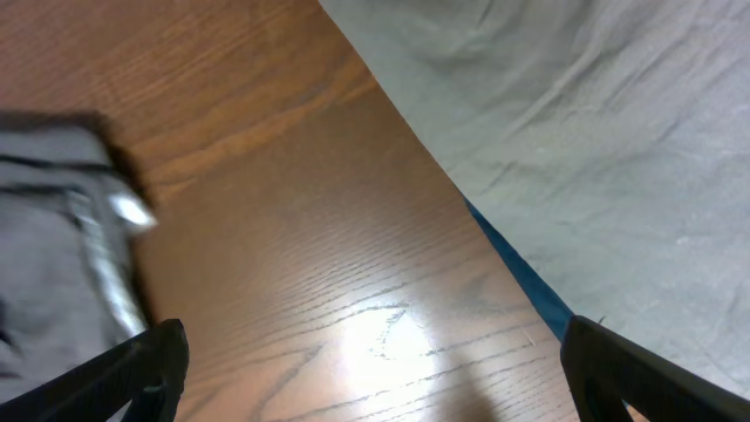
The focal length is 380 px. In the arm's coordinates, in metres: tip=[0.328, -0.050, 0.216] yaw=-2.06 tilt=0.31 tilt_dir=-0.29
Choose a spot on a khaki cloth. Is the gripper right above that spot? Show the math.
Khaki cloth: pixel (586, 140)
Going straight down, the gripper lands at: (389, 217)
Offset right in the image ≈ 0.153 m
Offset up in the image ≈ 0.066 m
Image right, in the arm's axes = (cos(yaw), sin(yaw)) = (cos(-2.06), sin(-2.06)) = (-0.470, -0.883)
Image up, in the arm's axes = (-sin(yaw), cos(yaw)) = (0.883, -0.470)
Move = offset right × image right + offset up × image up = 0.153 × (-0.470, -0.883) + 0.066 × (0.883, -0.470) = (-0.014, -0.166) m
Goal = tip + move = (0.328, -0.050) + (-0.014, -0.166) = (0.314, -0.216) m
Length of the move = √((-0.014)² + (-0.166)²) = 0.167 m
Lined up (within 0.02 m)? 0.167 ≥ 0.02, so no
